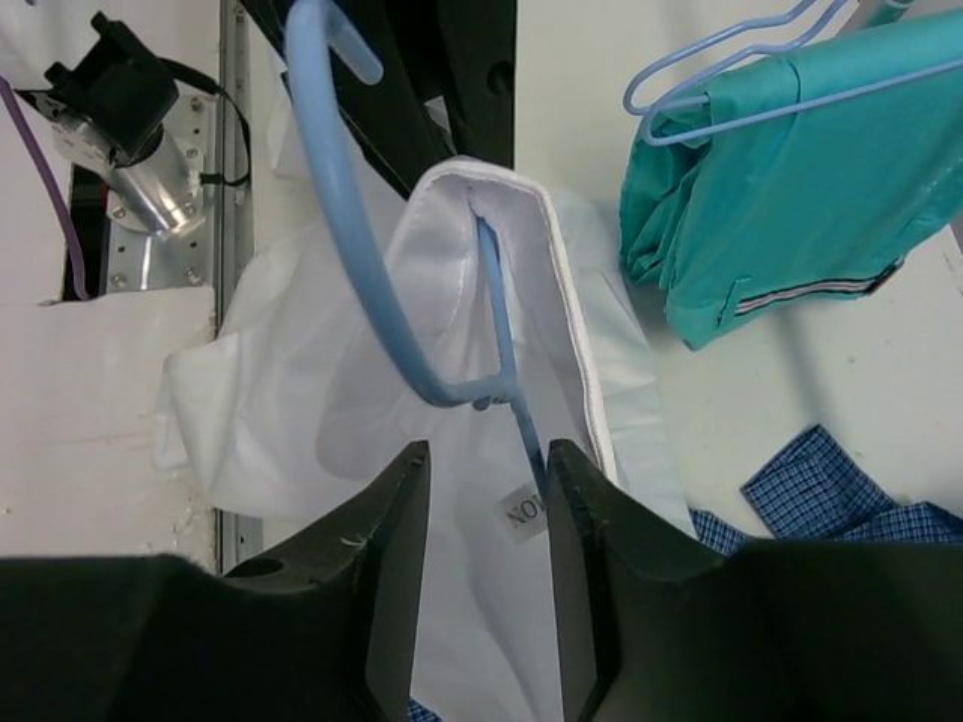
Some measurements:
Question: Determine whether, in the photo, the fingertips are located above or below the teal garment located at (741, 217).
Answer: below

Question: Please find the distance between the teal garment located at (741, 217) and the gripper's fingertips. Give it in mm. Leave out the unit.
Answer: 287

